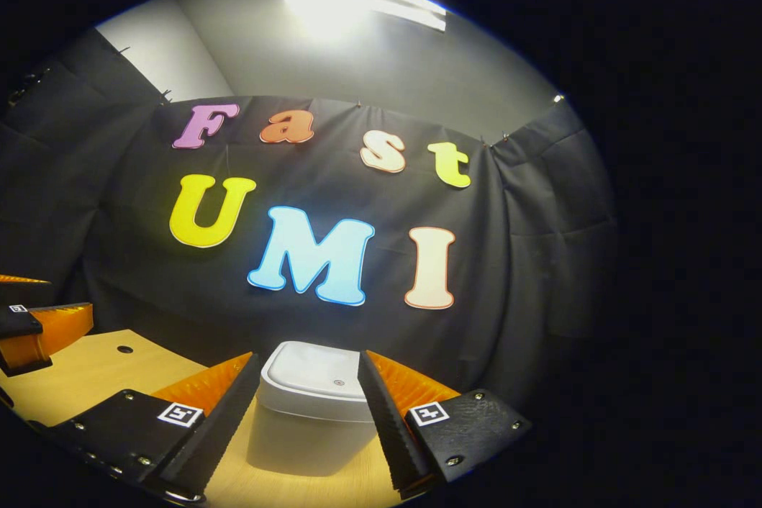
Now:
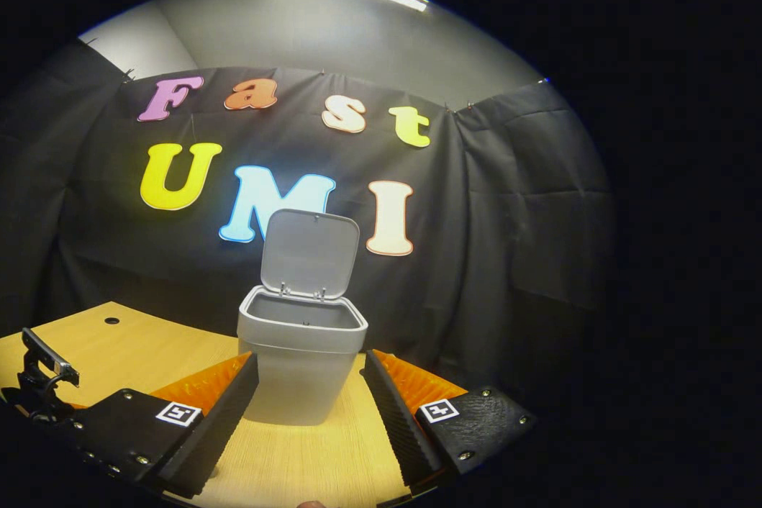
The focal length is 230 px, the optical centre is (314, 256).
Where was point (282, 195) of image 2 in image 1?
[317, 241]
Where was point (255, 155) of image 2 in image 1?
[291, 195]
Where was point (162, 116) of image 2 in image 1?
[196, 145]
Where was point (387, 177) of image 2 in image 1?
[428, 223]
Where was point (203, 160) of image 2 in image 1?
[236, 196]
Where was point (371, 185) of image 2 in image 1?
[412, 232]
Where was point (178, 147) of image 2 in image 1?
[211, 180]
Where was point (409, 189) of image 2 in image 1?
[451, 236]
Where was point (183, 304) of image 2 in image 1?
[204, 344]
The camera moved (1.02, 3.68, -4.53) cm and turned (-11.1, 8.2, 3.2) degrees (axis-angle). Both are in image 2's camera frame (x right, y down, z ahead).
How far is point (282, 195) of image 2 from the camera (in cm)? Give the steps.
Same point in image 1: (317, 241)
Lens distortion: too large to triangulate
Estimated depth ~ 71.7 cm
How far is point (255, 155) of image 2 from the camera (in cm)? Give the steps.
Same point in image 1: (291, 195)
Lens distortion: too large to triangulate
Estimated depth ~ 70.4 cm
